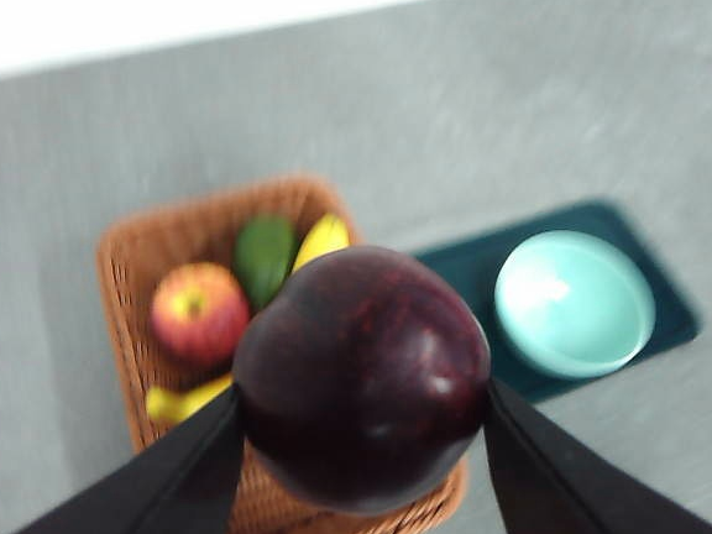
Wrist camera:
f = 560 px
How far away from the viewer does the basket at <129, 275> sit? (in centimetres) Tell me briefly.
The estimated depth of the basket at <129, 275> from the camera is 44.0 centimetres.
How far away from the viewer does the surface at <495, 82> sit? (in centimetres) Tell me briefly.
The estimated depth of the surface at <495, 82> from the camera is 65.7 centimetres.
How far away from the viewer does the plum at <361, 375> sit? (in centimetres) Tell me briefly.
The estimated depth of the plum at <361, 375> from the camera is 9.9 centimetres.
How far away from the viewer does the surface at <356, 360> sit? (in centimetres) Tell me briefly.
The estimated depth of the surface at <356, 360> from the camera is 10.0 centimetres.
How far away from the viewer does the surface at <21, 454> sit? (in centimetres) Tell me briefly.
The estimated depth of the surface at <21, 454> from the camera is 42.1 centimetres.
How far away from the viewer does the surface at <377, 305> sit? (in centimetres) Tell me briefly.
The estimated depth of the surface at <377, 305> from the camera is 10.6 centimetres.
